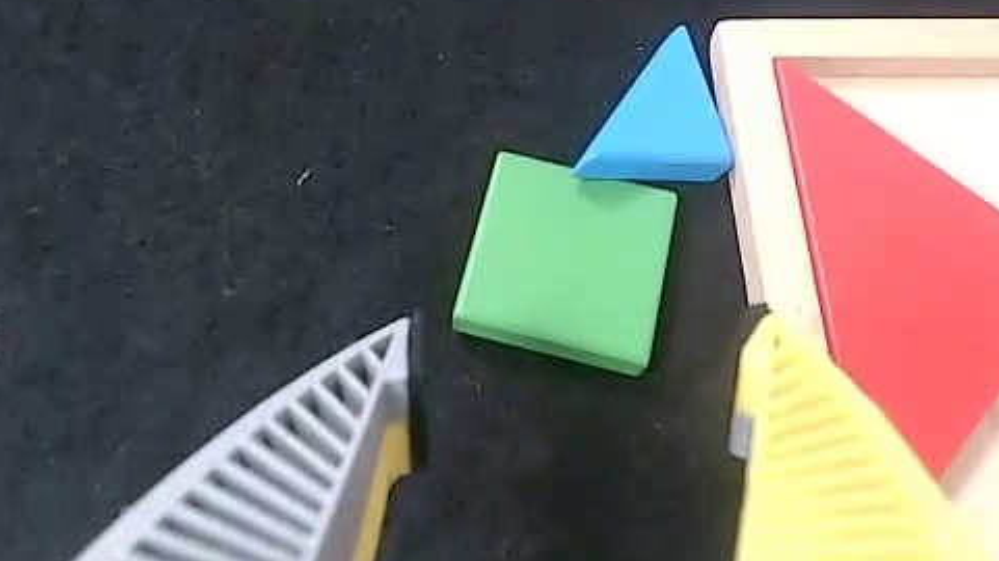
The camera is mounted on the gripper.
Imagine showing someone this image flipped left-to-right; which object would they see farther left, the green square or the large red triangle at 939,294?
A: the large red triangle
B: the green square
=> A
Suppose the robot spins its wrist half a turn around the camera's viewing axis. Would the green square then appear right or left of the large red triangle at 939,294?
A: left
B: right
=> B
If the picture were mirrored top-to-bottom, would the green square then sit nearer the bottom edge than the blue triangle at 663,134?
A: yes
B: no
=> B
